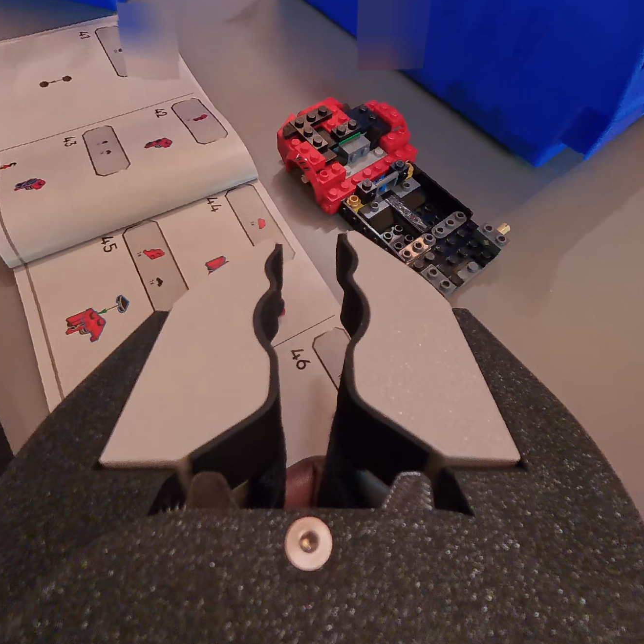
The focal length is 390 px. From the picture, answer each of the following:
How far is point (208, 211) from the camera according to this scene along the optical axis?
20.1cm

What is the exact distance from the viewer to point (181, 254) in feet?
0.63

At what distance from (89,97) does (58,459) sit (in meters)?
0.25

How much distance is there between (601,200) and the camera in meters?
0.23

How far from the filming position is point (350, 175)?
204 millimetres

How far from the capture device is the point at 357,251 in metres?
0.11

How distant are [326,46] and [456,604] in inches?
12.57

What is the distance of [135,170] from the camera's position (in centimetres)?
19.0

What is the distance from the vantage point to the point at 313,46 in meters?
0.26

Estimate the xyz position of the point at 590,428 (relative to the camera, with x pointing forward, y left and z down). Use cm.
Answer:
(18.0, -11.6, 4.3)

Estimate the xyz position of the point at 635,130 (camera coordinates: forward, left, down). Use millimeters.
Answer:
(256, -213, -133)

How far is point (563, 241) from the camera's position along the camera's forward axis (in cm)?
21.6

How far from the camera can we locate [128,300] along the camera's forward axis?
18.0cm

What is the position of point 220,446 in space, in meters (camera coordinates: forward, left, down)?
(0.069, 0.017, 0.020)
